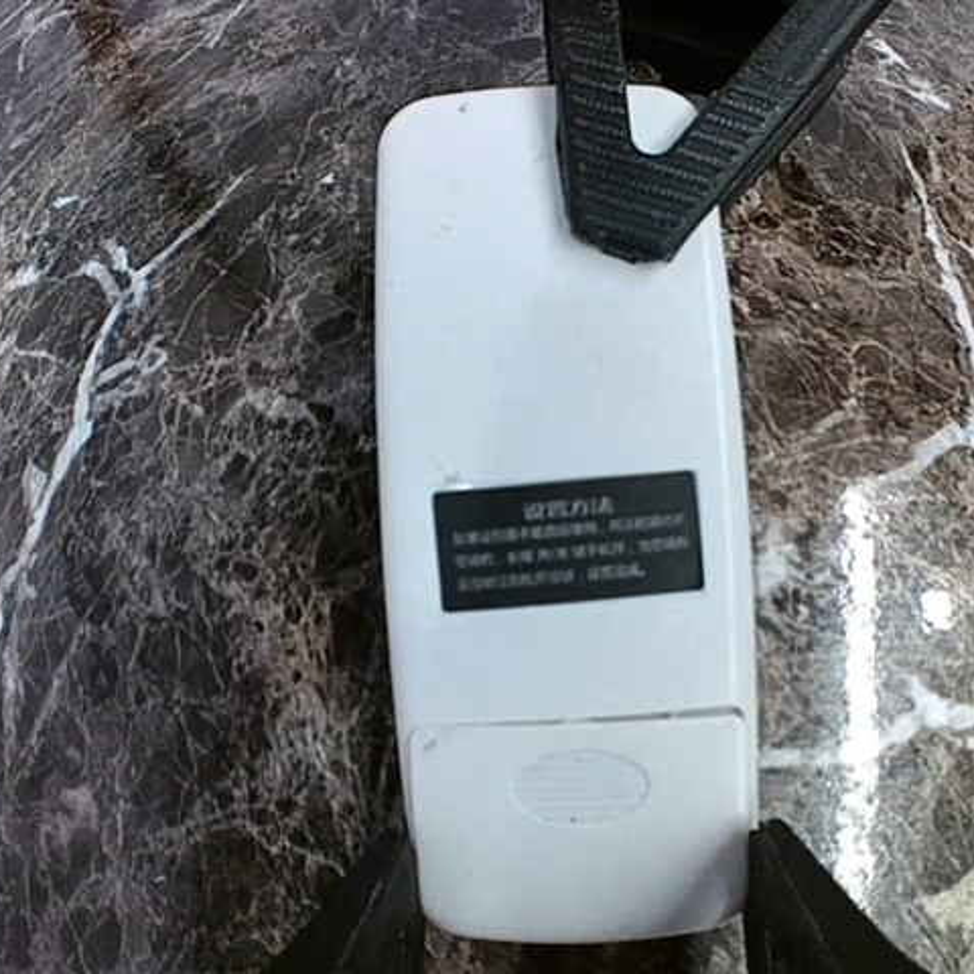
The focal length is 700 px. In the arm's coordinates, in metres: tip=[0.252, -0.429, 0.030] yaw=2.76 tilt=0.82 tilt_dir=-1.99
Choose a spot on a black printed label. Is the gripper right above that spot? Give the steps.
Black printed label: at (583, 538)
Spot straight below the gripper: (586, 859)
Offset right in the picture ≈ 0.000 m
Offset up in the picture ≈ 0.045 m
Picture right, in the arm's axes = (cos(yaw), sin(yaw)) = (cos(2.76), sin(2.76)) = (-0.928, 0.372)
Picture up, in the arm's axes = (-sin(yaw), cos(yaw)) = (-0.372, -0.928)
Move = offset right * picture right + offset up * picture up = 0.000 * (-0.928, 0.372) + 0.045 * (-0.372, -0.928) = (-0.017, -0.042) m
Goal = tip + move = (0.252, -0.429) + (-0.017, -0.042) = (0.235, -0.471) m
Length of the move = sqrt((-0.017)^2 + (-0.042)^2) = 0.045 m
Lined up (within 0.02 m)? 0.045 >= 0.02, so no
